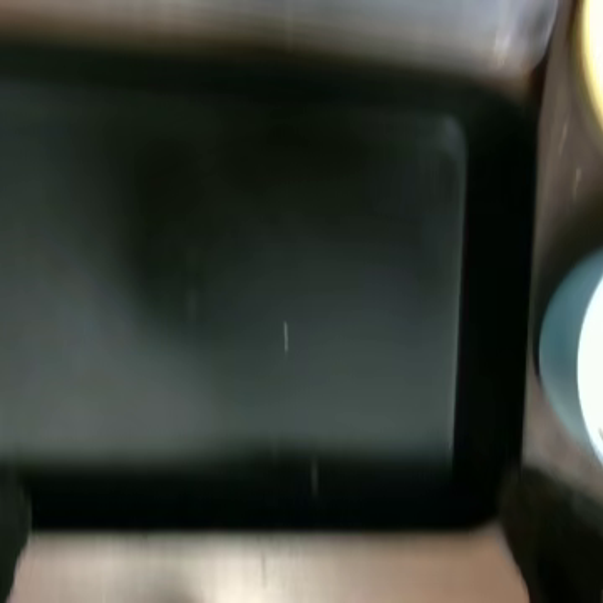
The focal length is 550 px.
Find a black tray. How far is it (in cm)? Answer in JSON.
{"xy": [166, 282], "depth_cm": 23.7}
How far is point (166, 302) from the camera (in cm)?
23.7
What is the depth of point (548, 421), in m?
0.257
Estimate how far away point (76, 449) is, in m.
0.235
